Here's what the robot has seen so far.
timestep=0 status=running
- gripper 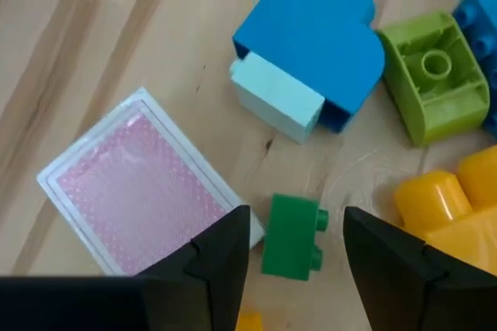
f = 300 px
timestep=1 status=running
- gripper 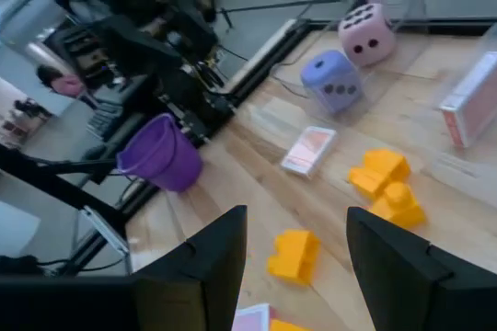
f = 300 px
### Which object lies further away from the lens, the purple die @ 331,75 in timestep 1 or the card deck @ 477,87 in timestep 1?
the purple die

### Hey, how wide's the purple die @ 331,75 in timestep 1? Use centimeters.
~8.5 centimetres

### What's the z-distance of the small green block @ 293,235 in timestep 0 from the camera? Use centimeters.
~11.8 centimetres

